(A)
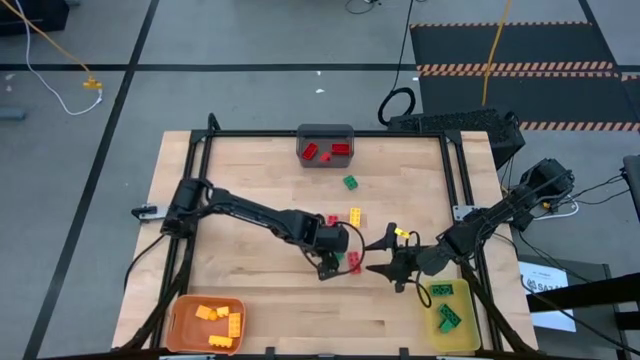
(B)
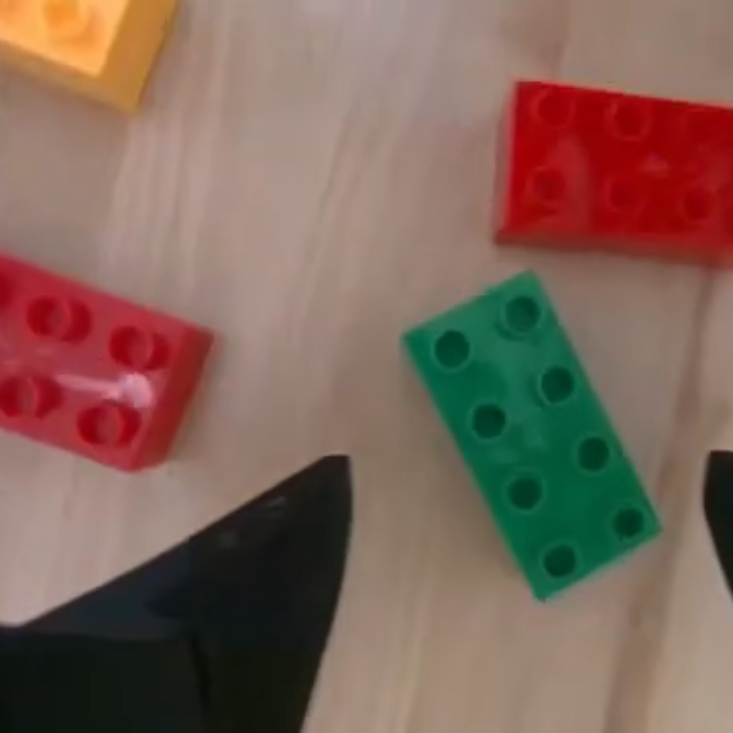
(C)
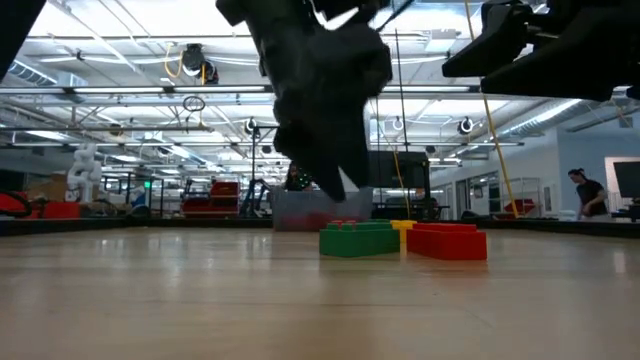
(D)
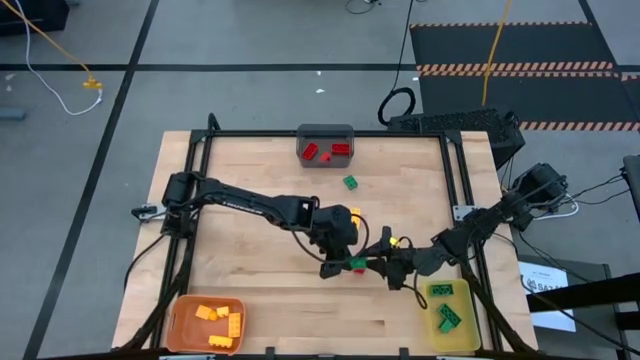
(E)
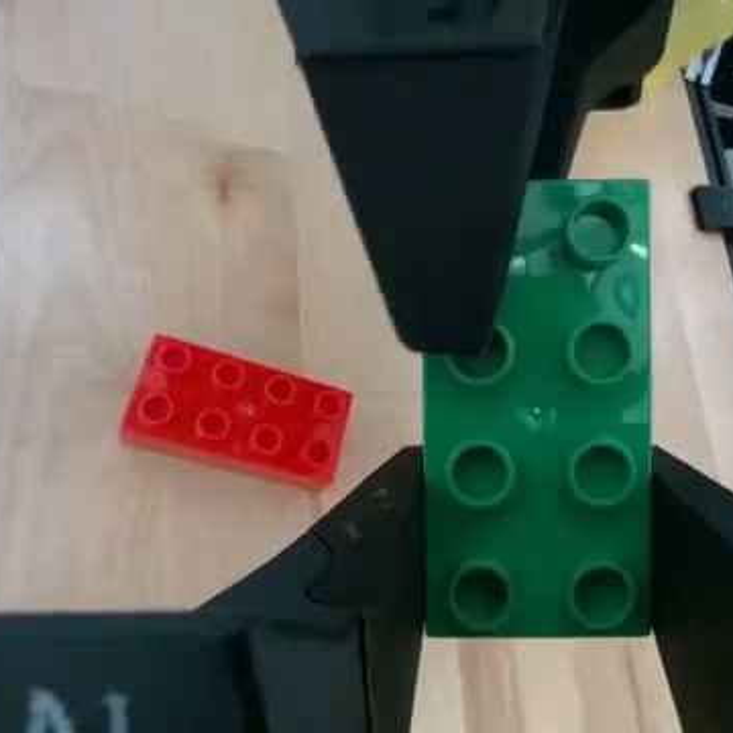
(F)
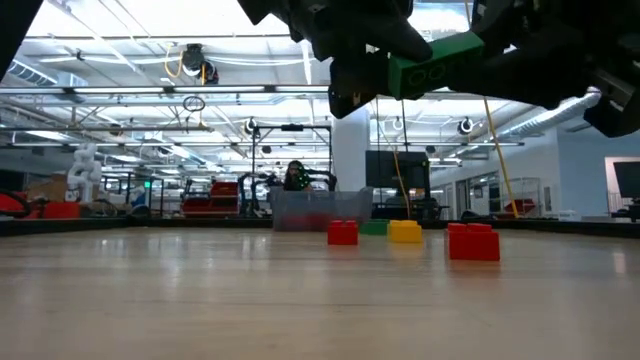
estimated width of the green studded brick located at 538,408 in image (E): 3 cm.
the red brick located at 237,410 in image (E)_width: 3 cm.
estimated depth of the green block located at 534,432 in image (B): 14 cm.
